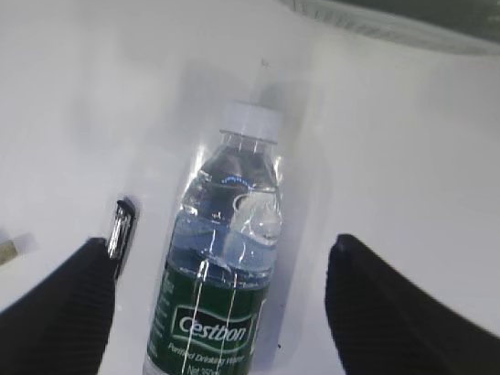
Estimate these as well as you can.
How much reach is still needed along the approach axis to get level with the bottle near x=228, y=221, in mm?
92

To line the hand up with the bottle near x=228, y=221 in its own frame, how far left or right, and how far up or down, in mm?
right 8 / down 51

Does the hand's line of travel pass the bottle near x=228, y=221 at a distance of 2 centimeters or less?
No.

